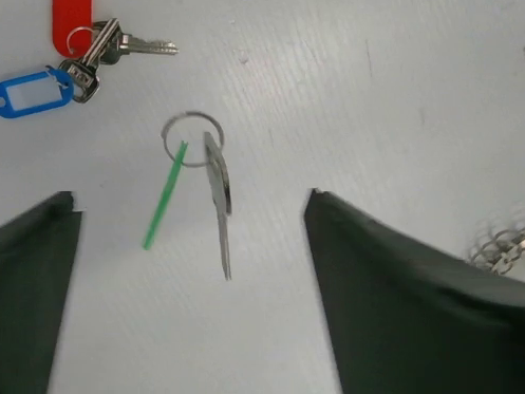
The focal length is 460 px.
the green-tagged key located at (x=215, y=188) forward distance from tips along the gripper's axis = 8 centimeters
